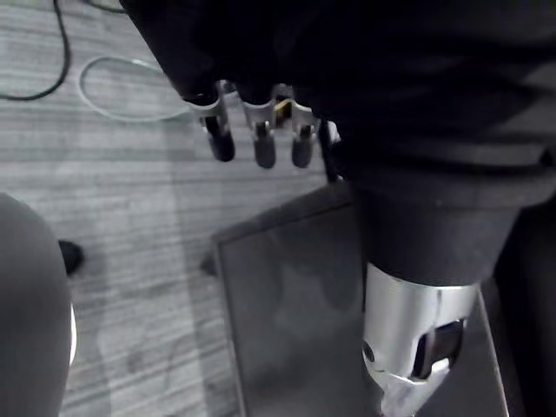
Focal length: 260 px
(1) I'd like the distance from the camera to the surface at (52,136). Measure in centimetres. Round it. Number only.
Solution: 49
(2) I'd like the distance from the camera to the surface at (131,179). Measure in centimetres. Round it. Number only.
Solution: 54
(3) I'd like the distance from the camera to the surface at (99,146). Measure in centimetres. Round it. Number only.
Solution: 52
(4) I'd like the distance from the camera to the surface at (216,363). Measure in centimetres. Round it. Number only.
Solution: 56
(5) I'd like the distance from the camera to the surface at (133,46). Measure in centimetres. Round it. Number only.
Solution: 58
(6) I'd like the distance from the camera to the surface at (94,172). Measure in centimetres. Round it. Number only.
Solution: 51
